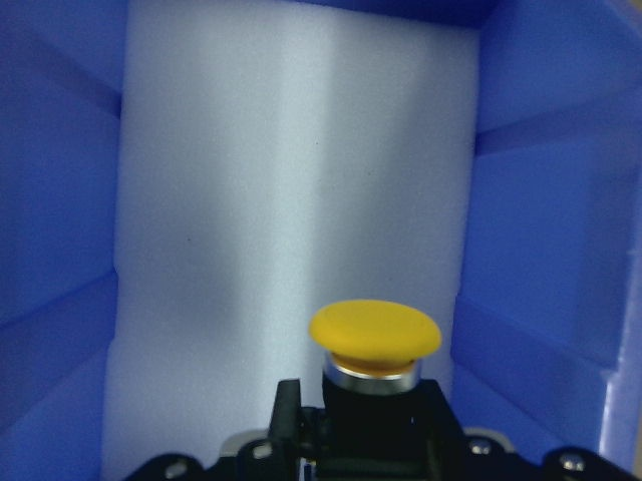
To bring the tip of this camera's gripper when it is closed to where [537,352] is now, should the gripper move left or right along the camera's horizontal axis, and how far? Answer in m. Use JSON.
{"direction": "right", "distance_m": 0.072}

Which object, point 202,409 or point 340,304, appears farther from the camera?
point 202,409

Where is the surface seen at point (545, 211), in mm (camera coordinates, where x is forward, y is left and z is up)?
(186, -88, 10)

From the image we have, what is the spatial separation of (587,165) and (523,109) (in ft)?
0.170

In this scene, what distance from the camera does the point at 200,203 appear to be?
0.768 ft

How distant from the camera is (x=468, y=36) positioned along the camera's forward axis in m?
0.245

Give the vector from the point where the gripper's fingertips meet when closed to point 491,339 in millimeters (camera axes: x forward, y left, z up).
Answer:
(58, -66, 12)

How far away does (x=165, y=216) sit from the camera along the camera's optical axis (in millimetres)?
232

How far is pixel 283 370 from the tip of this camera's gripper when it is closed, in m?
0.092

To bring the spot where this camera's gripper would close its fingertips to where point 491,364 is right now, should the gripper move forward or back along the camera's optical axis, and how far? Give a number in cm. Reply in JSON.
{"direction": "forward", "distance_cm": 5.6}

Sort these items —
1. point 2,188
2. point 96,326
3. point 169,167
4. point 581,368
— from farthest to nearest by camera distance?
point 169,167 → point 96,326 → point 581,368 → point 2,188

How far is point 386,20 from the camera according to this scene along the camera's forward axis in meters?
0.239

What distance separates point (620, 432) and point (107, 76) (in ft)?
0.785

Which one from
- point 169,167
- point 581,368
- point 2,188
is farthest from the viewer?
point 169,167

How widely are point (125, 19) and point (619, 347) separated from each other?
9.66 inches

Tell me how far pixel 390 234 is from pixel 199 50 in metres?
0.134

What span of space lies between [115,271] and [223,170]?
0.073 m

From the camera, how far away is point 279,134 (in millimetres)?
236

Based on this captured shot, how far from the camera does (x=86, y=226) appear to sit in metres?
0.194

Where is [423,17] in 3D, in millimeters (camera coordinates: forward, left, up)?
(239, -50, 114)

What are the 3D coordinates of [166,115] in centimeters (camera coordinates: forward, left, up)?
(22.9, 7.9, 6.0)

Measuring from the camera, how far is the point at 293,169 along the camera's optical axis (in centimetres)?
23.8

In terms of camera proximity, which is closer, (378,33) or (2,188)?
(2,188)

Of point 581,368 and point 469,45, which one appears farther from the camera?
point 469,45

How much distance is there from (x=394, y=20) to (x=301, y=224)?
0.382 feet

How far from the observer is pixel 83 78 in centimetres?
18.1

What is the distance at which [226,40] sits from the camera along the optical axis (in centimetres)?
23.0
